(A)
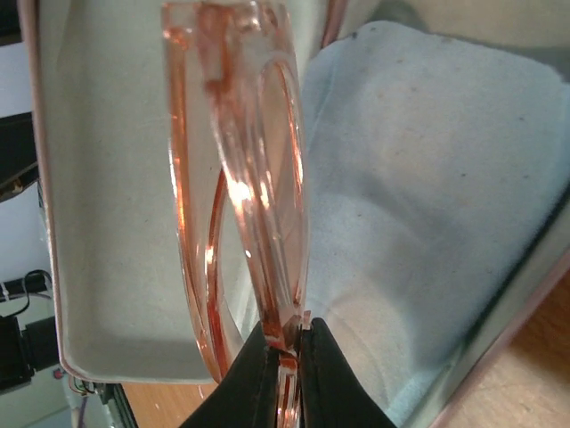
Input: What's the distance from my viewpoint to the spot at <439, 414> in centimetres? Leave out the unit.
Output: 10
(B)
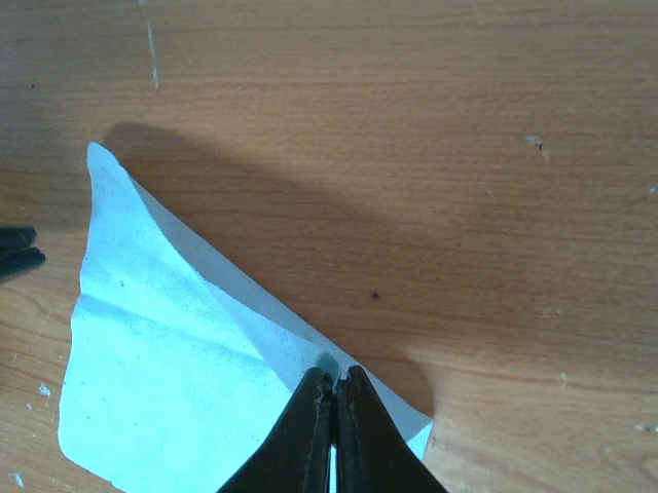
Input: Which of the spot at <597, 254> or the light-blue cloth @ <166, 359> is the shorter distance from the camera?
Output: spot at <597, 254>
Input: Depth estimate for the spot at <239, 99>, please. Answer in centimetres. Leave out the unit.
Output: 14
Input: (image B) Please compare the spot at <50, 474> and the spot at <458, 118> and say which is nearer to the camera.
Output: spot at <458, 118>
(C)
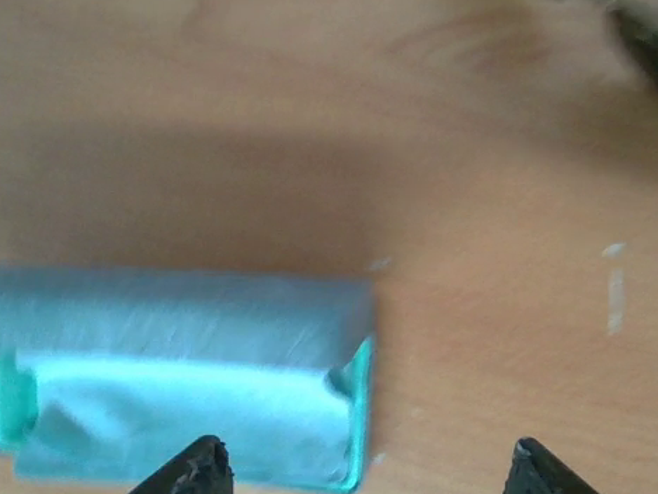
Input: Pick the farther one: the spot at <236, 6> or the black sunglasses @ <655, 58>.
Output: spot at <236, 6>
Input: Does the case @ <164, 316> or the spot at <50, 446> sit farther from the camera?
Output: spot at <50, 446>
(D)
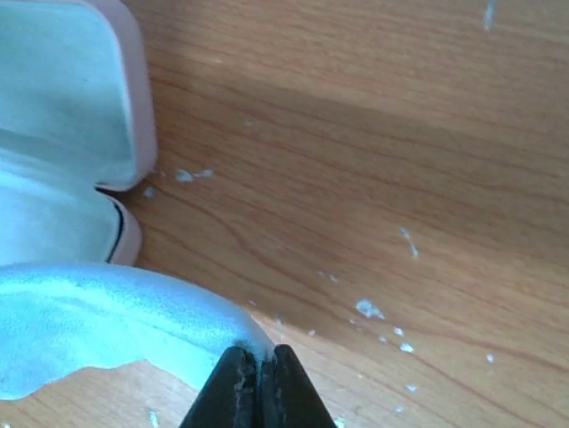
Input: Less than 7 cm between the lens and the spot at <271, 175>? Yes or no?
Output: No
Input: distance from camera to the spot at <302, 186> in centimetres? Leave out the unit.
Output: 17
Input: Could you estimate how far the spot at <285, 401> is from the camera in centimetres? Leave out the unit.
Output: 7
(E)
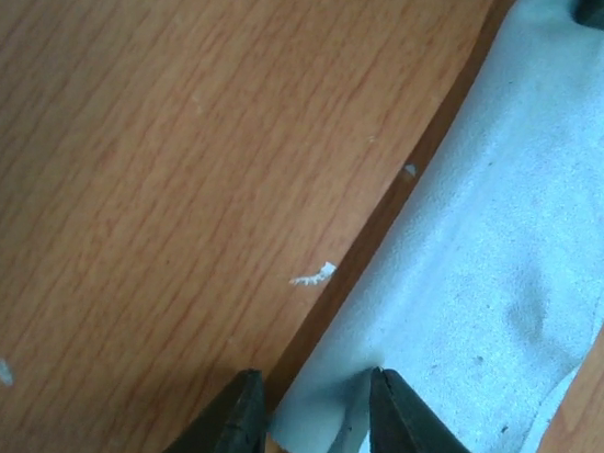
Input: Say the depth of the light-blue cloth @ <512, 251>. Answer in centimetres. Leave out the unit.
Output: 11
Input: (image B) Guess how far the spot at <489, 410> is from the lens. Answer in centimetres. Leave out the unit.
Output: 12
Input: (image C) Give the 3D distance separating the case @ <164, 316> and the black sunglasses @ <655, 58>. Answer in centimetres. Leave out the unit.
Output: 17
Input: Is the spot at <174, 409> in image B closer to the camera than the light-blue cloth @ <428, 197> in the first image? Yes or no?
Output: No
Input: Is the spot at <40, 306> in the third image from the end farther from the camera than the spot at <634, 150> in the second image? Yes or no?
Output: Yes
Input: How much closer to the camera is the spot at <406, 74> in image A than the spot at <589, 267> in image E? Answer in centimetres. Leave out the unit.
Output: 2
